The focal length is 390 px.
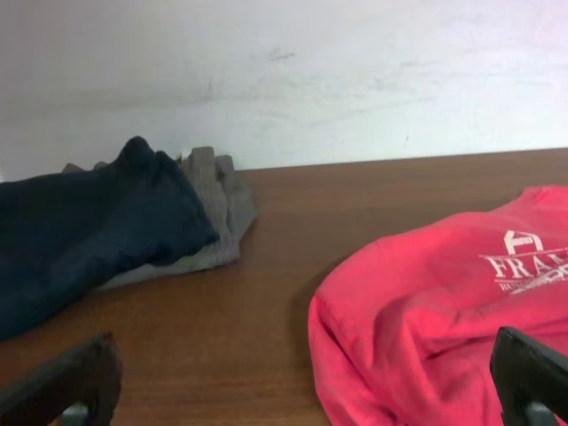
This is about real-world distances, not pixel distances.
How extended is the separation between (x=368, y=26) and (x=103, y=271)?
447mm

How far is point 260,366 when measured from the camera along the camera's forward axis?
0.974 ft

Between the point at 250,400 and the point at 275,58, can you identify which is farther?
the point at 275,58

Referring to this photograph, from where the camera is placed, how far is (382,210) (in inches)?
18.83

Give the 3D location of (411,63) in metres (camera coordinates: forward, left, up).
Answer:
(0.539, -0.183, 0.215)

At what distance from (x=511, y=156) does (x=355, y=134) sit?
244 mm

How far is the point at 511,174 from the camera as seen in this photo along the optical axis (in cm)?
52.1

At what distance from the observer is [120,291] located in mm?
398

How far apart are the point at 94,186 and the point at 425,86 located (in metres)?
0.471

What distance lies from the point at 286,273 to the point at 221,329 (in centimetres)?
8.8

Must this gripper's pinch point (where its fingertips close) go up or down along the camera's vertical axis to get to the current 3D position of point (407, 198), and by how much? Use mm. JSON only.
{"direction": "up", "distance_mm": 54}

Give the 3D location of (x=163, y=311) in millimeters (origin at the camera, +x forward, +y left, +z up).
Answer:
(364, 111, -92)

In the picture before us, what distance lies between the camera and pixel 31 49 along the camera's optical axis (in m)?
0.565

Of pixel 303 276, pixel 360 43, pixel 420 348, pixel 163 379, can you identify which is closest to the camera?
pixel 420 348

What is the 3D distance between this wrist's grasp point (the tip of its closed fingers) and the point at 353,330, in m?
0.210

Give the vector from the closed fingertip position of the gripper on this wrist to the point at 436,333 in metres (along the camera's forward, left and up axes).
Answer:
(0.180, -0.107, -0.054)

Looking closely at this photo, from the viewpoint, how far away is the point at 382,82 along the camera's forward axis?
0.555 meters

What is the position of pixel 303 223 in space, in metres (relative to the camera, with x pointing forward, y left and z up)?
(0.472, -0.025, -0.012)

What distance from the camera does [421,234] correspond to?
0.377 metres

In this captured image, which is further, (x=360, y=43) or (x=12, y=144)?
(x=12, y=144)

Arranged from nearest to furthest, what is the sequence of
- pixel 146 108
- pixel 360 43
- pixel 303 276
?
pixel 303 276 < pixel 360 43 < pixel 146 108

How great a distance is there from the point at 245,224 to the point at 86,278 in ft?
0.587

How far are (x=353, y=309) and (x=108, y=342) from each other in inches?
9.44

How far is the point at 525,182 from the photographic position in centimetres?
49.6

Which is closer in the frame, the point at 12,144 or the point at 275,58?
the point at 275,58

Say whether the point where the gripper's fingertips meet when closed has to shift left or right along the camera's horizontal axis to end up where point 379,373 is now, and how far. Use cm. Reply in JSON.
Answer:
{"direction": "right", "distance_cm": 6.0}

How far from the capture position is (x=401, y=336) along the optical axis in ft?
0.880
